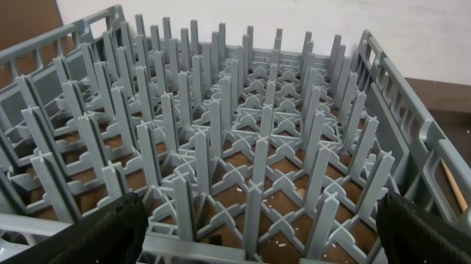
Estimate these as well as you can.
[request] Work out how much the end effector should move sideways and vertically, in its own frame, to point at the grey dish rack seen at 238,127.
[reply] Left by 2.7 cm, down by 11.3 cm.
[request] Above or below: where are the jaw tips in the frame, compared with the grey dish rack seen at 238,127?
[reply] Below.
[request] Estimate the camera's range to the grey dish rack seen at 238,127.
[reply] 37.4 cm.
